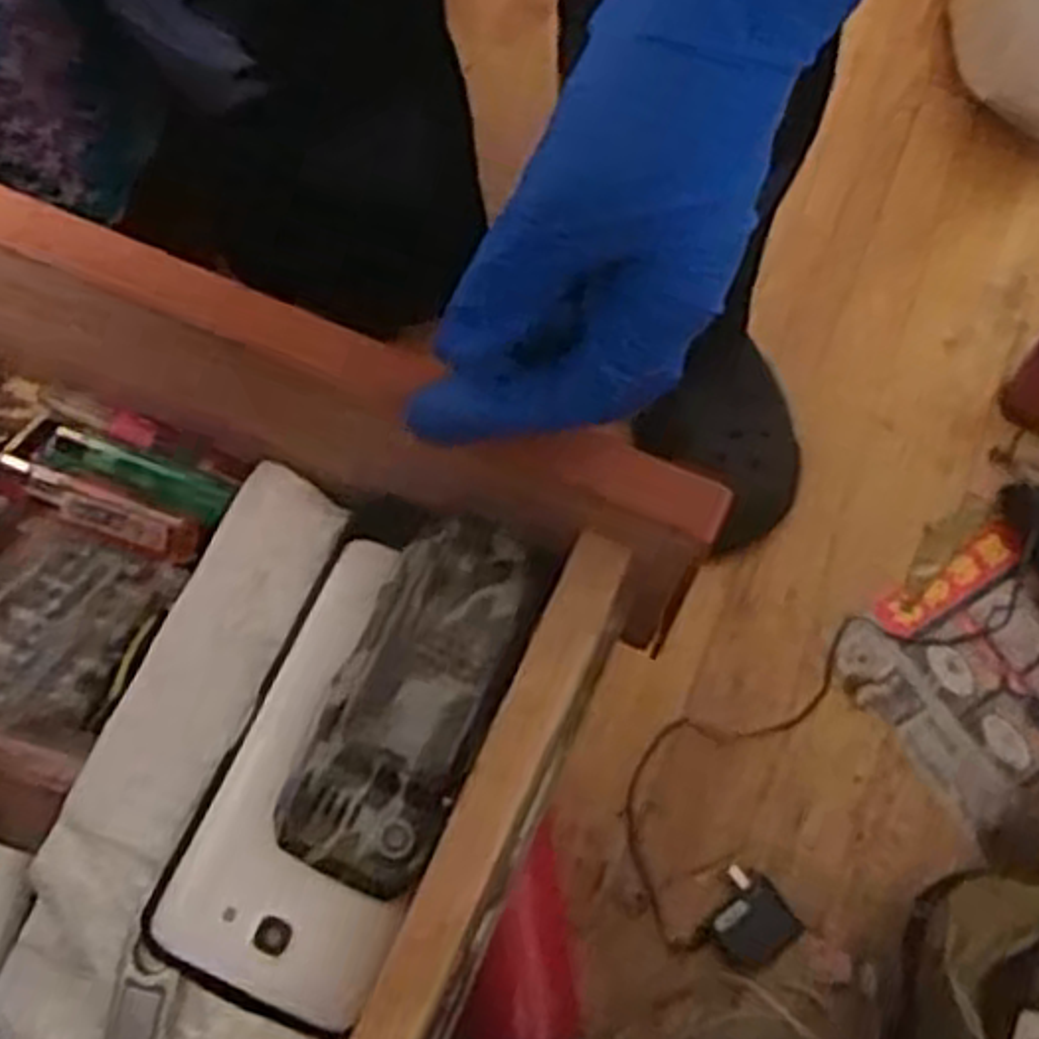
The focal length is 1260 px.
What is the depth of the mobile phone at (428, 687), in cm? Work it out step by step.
Opposite edges: (493, 525), (332, 878)
Physical span parallel to the image plane ≈ 12.6 cm
Span in the image = √((493 - 332)² + (878 - 525)²) = 388 px
Depth = focal length × physical span / span in the image = 1260 × 12.6 / 388 = 40.9 cm
